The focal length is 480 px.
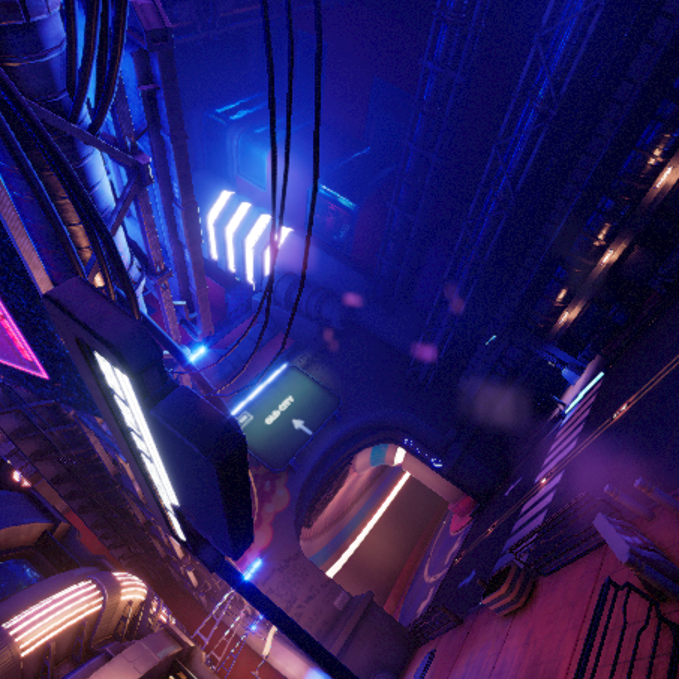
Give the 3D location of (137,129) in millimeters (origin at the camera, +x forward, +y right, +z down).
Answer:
(8275, -3345, -3531)

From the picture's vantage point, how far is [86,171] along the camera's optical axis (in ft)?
24.3

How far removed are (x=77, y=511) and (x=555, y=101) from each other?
2632 centimetres

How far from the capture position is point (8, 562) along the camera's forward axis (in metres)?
12.2

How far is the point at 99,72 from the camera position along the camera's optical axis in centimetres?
619

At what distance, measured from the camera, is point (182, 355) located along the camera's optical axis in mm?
8845

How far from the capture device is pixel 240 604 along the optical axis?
2807cm

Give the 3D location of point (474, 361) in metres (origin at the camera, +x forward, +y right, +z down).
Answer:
(35.81, 10.41, 1.69)

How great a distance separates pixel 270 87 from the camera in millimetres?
2682

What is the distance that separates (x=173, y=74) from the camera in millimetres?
7165

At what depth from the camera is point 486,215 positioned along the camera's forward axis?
25.9 metres

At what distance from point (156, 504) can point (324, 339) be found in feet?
116

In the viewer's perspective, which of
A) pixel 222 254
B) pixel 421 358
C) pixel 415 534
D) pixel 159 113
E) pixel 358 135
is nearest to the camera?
pixel 159 113

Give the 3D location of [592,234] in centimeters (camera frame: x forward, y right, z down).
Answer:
(2442, 1368, -565)

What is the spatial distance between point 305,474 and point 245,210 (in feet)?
88.0

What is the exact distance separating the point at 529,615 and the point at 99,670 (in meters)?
10.8

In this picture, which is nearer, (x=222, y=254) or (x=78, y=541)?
(x=78, y=541)

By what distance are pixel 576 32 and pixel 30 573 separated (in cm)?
2550

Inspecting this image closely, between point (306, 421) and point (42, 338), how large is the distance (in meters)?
28.3

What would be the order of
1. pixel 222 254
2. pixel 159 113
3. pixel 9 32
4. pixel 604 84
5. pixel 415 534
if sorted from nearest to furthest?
1. pixel 9 32
2. pixel 159 113
3. pixel 604 84
4. pixel 222 254
5. pixel 415 534

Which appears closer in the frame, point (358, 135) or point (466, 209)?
point (466, 209)

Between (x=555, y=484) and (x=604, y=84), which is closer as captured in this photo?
(x=555, y=484)

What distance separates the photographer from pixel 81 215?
638cm
